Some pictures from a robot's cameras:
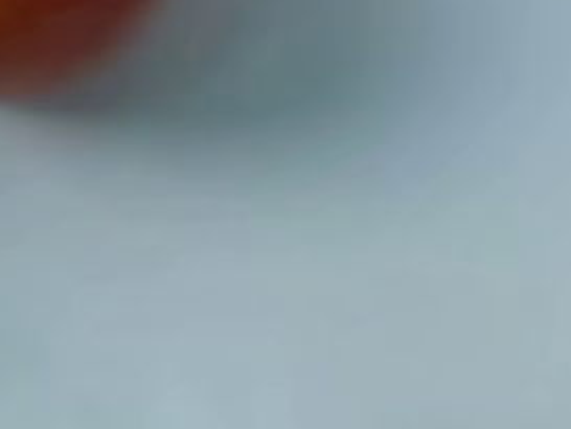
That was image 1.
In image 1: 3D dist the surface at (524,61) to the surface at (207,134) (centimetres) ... 6.9
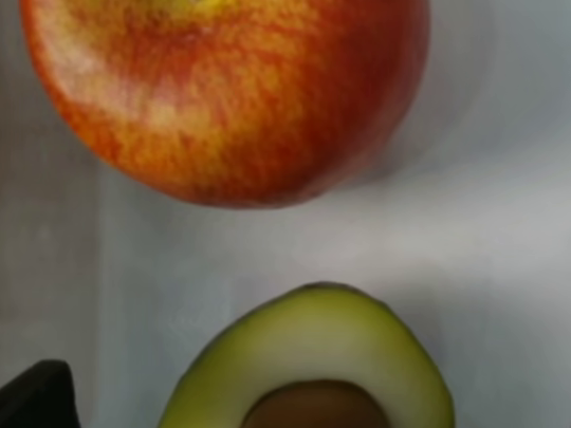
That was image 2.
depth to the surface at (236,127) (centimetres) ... 10.4
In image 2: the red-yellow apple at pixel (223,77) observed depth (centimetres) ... 10.3
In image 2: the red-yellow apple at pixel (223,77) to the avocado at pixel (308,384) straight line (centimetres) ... 6.4
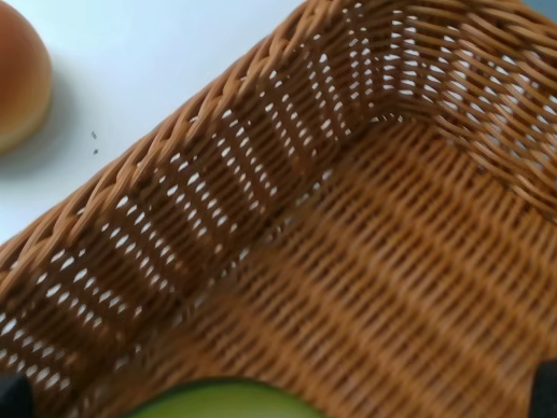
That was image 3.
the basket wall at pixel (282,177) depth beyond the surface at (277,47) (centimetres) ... 3.5
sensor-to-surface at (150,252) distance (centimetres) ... 22.7
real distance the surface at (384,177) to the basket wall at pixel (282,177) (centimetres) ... 4.6
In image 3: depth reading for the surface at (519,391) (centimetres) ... 24.5
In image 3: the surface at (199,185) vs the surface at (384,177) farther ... surface at (384,177)
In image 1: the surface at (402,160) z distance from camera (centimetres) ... 27.4
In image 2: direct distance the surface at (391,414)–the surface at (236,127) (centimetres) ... 6.8
